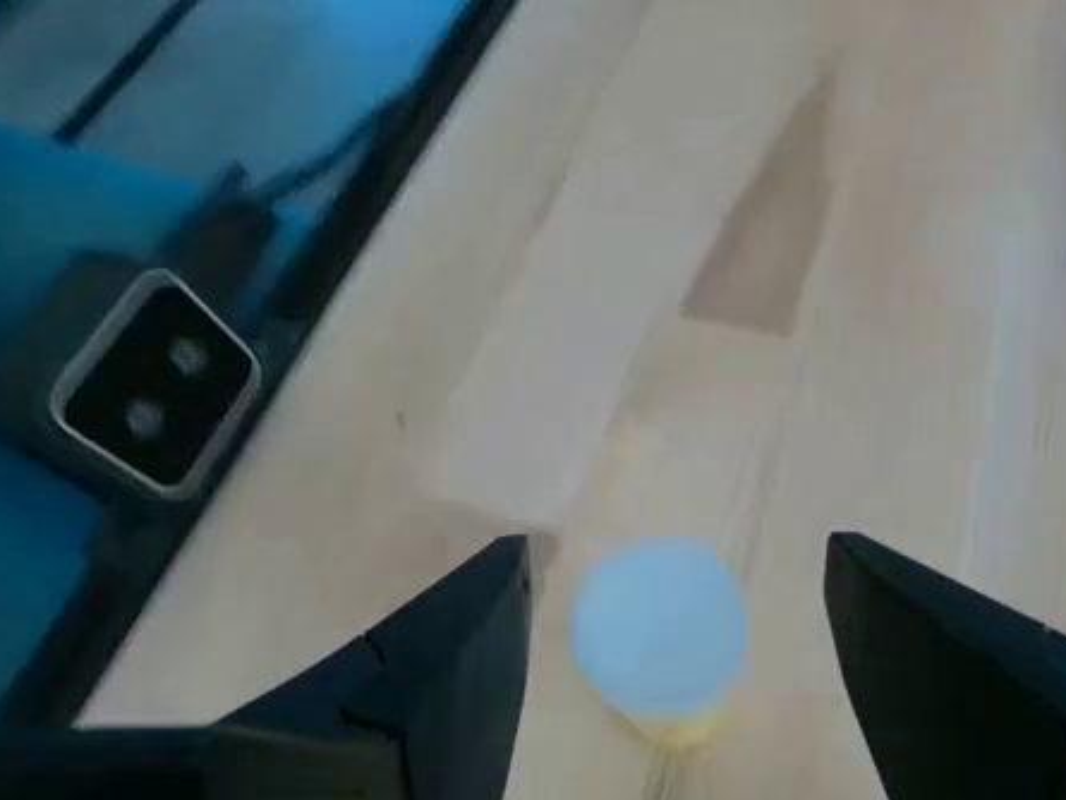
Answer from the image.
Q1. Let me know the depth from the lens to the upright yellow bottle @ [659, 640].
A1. About 11.3 centimeters

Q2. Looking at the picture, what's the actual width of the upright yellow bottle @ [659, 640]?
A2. About 2.6 centimeters

